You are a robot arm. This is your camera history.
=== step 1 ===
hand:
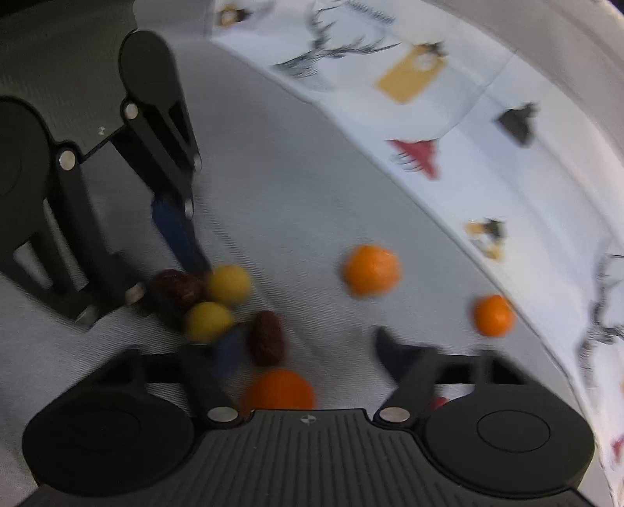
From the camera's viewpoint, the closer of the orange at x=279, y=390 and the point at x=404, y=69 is the orange at x=279, y=390.
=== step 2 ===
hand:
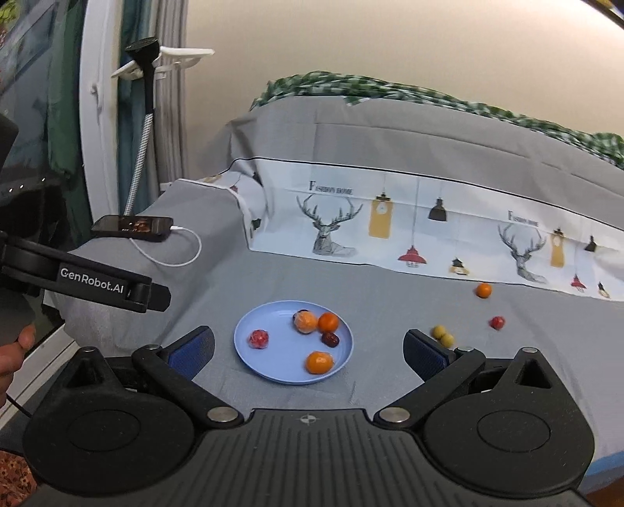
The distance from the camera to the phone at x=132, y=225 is 47 centimeters.
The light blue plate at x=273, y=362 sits 45 centimeters from the camera.
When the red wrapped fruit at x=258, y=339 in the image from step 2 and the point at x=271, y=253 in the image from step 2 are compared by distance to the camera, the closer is the red wrapped fruit at x=258, y=339 in the image from step 2.
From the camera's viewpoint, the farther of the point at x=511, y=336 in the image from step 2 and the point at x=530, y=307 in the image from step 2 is the point at x=530, y=307 in the image from step 2.
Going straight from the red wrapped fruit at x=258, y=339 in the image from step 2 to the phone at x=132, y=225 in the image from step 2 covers 31 centimeters.
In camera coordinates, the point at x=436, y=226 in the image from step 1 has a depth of 28 centimeters.
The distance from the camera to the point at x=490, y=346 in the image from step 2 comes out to 47 centimeters.
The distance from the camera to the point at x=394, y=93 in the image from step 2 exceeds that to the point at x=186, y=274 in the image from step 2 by 27 centimeters.
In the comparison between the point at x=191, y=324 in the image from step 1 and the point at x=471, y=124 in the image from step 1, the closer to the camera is the point at x=191, y=324 in the image from step 1.
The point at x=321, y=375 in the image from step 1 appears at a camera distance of 16 centimeters.
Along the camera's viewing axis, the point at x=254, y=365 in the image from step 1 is 15 centimeters out.
